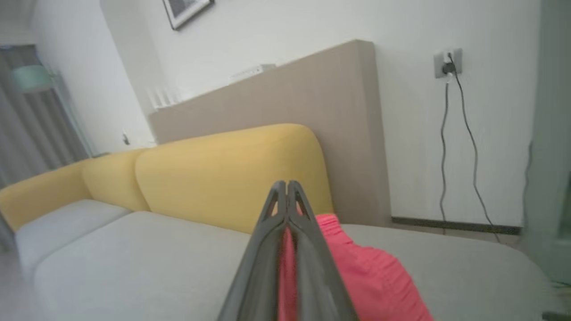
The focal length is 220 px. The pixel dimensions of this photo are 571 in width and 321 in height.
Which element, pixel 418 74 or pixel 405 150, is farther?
pixel 405 150

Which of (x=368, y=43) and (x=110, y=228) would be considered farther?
(x=110, y=228)

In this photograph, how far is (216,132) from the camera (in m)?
1.244

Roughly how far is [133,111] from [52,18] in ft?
4.502

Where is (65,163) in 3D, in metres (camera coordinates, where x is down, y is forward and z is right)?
(-0.083, 2.573, -2.721)

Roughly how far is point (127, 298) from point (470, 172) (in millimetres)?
1314

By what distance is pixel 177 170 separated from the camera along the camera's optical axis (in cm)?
102.4

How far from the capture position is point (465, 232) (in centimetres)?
98.8

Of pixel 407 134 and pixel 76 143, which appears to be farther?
pixel 76 143

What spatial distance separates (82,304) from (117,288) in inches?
4.46

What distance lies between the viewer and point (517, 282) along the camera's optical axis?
15.08 inches

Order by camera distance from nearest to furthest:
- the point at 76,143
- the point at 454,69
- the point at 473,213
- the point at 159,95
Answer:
1. the point at 454,69
2. the point at 473,213
3. the point at 159,95
4. the point at 76,143

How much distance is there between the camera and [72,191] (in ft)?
6.426

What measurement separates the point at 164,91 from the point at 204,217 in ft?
3.794

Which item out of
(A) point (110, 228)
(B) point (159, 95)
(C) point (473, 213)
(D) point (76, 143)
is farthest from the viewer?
(D) point (76, 143)

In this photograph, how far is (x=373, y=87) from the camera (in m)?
0.877

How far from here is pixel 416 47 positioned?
83.9 centimetres

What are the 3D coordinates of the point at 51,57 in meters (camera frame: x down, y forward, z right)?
(-1.230, 2.212, -2.564)

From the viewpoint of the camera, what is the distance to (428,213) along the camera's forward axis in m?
1.063

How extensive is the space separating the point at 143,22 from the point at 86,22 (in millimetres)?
417

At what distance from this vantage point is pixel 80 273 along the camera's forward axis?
30.05 inches

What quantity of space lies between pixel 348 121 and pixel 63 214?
2163mm

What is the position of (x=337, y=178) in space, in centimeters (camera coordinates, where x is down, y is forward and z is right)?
(3.4, 93.2, 21.8)
